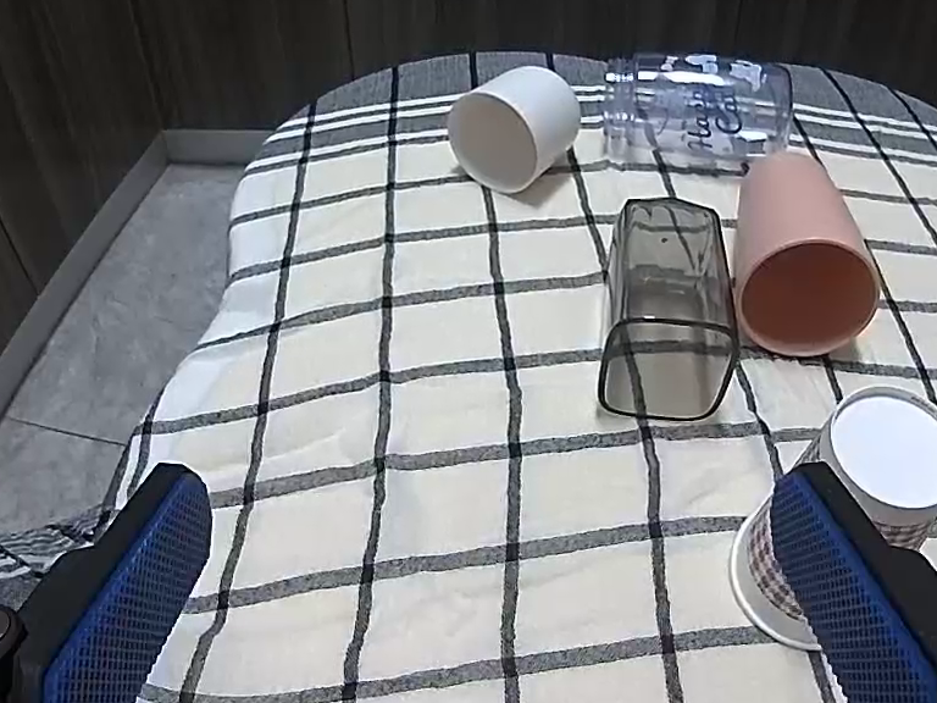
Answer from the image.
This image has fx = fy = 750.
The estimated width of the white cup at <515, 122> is 8.4 centimetres.
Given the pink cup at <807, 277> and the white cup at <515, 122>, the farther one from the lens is the white cup.
